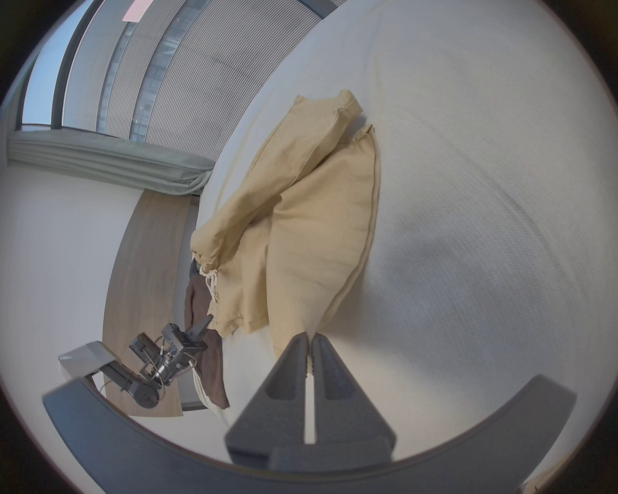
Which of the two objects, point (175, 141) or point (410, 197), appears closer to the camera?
point (410, 197)

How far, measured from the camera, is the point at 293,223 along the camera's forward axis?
168 mm

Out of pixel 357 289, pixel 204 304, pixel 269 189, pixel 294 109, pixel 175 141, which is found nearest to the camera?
pixel 357 289

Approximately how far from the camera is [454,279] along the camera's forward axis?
0.076 metres

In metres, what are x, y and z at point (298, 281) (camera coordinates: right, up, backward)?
(-0.008, -0.027, -0.133)

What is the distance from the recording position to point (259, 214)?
9.44 inches

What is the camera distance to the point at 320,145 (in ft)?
0.467

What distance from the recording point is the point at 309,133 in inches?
5.89

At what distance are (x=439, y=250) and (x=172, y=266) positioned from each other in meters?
1.161

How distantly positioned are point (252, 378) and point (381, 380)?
8.62 inches

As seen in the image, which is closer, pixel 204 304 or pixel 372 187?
pixel 372 187

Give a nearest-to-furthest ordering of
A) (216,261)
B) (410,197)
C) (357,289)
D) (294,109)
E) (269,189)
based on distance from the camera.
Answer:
(410,197) → (357,289) → (269,189) → (294,109) → (216,261)

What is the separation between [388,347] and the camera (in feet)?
0.318

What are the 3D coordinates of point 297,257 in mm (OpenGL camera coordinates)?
(-10, -9, -148)

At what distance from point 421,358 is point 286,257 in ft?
0.426

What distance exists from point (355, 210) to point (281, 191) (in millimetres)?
90

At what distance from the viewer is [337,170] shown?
14.7 cm

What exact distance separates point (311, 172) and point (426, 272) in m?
0.137

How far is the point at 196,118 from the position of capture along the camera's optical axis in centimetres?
81.2

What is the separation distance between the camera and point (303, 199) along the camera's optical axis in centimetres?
16.5

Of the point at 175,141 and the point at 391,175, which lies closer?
the point at 391,175

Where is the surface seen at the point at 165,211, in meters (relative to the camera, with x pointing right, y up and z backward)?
(-1.010, 0.257, -0.942)

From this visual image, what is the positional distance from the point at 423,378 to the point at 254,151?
0.484m
